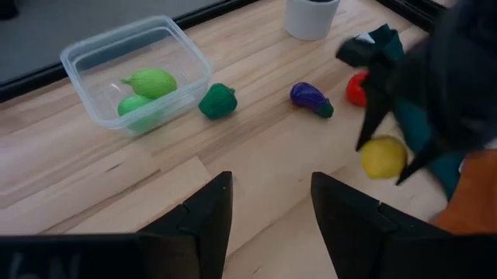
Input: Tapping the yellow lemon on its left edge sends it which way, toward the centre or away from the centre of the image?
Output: away from the centre
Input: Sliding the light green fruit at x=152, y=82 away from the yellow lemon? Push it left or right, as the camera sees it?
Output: left
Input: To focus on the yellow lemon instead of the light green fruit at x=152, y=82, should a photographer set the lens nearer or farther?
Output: nearer
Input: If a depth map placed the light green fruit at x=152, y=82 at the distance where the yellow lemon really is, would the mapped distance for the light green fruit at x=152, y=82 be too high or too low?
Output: too low
